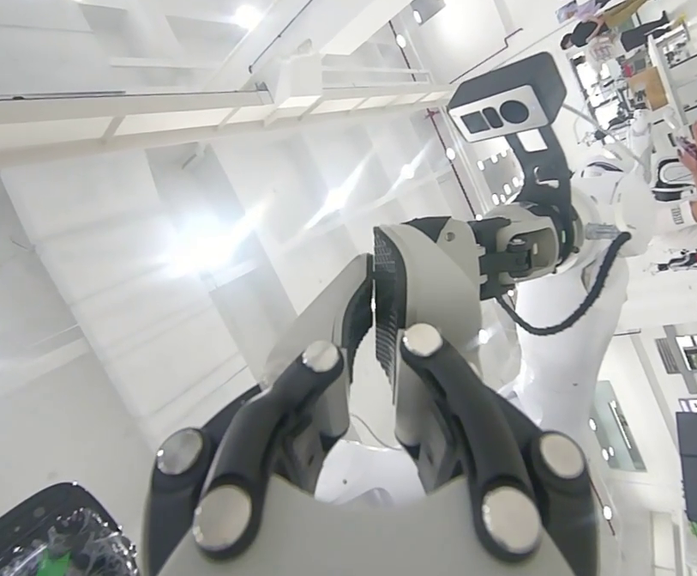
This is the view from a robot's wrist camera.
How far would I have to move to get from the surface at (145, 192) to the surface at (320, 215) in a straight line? The surface at (145, 192) and the surface at (320, 215) are 7.8 ft apart.
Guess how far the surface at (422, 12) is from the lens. From the viewpoint of this photo, the surface at (422, 12) is 21.0 ft away.
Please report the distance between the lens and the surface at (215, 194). The surface at (215, 194) is at a depth of 17.4 ft.
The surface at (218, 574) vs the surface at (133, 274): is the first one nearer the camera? Yes
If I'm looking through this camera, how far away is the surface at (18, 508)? In this image, the depth of the surface at (18, 508) is roughly 1.9 ft.
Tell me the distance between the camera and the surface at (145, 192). In this image, the depth of the surface at (145, 192) is roughly 15.0 ft.
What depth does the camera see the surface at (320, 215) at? From the lens, the surface at (320, 215) is about 19.4 ft away.
